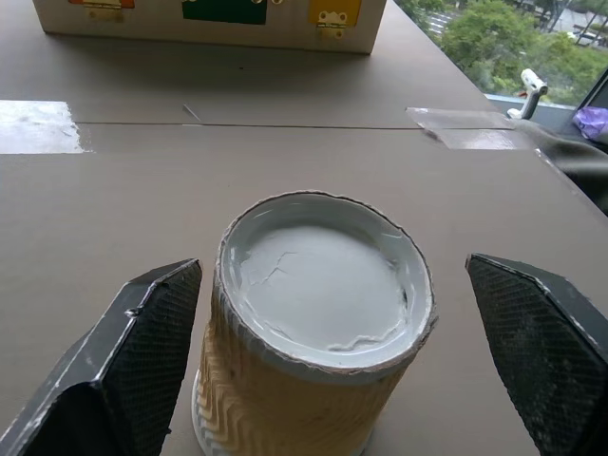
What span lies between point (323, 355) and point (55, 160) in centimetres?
21.9

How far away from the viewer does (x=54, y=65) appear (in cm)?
29.3

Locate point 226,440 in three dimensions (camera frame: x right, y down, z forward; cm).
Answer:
(-2.1, 6.0, 10.6)

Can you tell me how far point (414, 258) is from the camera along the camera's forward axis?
95 mm

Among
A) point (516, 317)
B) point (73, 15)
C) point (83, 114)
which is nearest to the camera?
point (516, 317)

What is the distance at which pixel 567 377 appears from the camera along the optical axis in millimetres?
64

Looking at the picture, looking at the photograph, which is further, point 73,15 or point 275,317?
point 73,15

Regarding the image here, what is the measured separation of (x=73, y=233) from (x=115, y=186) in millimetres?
38

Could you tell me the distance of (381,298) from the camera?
8.9 centimetres

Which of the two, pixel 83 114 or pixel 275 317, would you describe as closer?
pixel 275 317

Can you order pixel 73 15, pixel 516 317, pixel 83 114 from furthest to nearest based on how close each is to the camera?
pixel 73 15 → pixel 83 114 → pixel 516 317

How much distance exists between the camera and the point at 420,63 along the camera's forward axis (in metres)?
0.393

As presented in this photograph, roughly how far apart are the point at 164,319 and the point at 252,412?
0.106 ft

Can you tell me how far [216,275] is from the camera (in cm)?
8.1

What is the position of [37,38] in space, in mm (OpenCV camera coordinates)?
(-230, -168, 320)

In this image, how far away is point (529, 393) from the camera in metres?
0.074

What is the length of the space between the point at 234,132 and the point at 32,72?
171 millimetres

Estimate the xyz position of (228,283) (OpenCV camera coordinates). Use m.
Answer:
(-0.016, 0.012, 0.081)

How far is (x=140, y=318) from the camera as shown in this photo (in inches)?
2.63

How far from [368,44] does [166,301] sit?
1.257 ft

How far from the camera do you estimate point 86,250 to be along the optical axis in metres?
0.175

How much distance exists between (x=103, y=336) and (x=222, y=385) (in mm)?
38

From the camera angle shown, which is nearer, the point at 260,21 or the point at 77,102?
the point at 77,102
